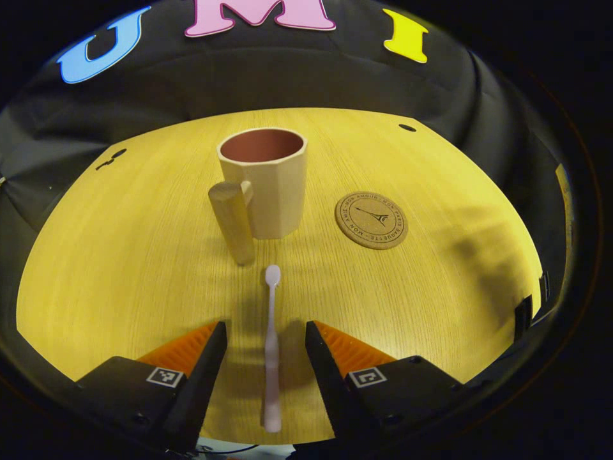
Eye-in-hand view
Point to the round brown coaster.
(371, 220)
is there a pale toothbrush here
Yes
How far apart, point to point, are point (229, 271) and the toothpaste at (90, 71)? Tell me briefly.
I can't see the toothpaste here.
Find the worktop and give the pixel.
(127, 255)
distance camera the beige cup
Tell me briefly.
Close to 146 millimetres.
